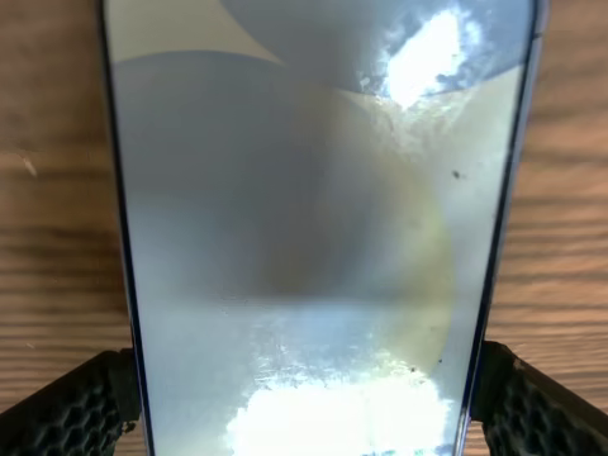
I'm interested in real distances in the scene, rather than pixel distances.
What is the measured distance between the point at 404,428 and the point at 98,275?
8.1 cm

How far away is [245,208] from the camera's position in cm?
7.4

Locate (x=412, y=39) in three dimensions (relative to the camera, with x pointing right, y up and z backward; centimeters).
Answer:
(1.7, 3.0, -6.5)

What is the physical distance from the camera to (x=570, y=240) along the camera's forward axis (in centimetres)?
9.9

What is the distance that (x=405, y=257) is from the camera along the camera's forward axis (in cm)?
7.9

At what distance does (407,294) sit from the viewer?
0.082 metres

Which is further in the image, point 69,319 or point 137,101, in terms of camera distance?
point 69,319

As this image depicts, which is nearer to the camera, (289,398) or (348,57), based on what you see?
(348,57)

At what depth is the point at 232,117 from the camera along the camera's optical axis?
68 mm

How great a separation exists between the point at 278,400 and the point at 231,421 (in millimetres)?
13

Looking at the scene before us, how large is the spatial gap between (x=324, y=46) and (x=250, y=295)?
0.155 feet

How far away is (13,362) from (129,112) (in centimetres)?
8.7

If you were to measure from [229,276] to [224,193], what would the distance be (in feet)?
0.056

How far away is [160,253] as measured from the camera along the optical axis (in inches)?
3.02

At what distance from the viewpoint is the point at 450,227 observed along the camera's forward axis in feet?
0.253

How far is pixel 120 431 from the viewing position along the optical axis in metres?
0.091

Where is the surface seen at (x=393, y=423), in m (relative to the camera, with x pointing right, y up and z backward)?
(0.021, -0.045, -0.095)

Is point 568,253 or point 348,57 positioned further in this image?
point 568,253

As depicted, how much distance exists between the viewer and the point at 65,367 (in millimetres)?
111

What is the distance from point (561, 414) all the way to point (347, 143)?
58 mm

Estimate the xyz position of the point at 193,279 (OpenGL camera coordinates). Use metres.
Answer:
(-0.022, -0.010, -0.079)
